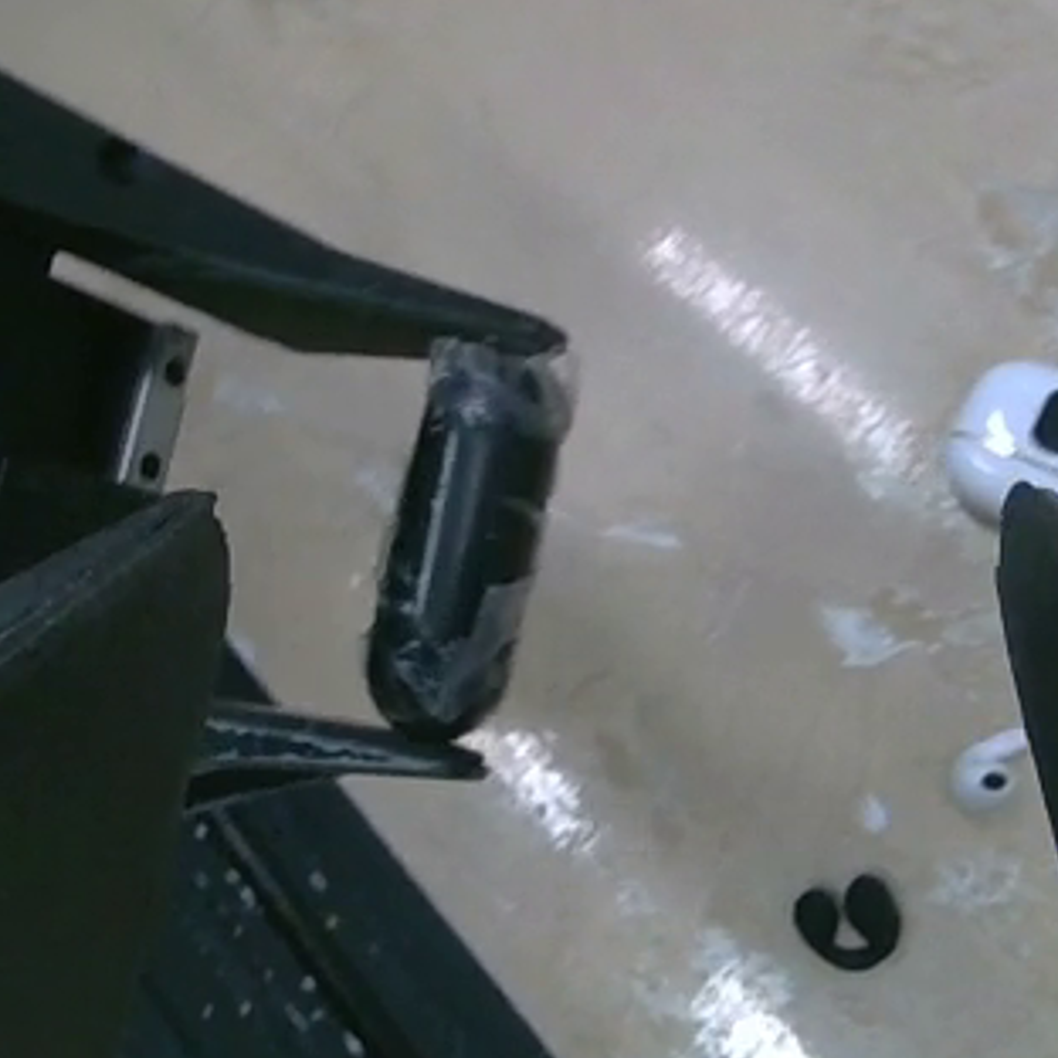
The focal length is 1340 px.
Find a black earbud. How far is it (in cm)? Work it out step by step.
Location: (852, 920)
Opposite edges: (801, 938), (900, 913)
Apparent span = sqrt((900 - 801)**2 + (938 - 913)**2) = 102 px
Actual span ~ 2.6 cm
Depth = focal length * actual span / apparent span = 1340 * 2.6 / 102 = 34.2 cm
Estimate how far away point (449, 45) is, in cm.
48.4
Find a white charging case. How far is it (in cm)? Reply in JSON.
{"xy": [1052, 439], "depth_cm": 35.4}
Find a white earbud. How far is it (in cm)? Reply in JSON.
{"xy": [988, 771], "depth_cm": 33.9}
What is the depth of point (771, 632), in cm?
38.2
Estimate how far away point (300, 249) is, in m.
0.228
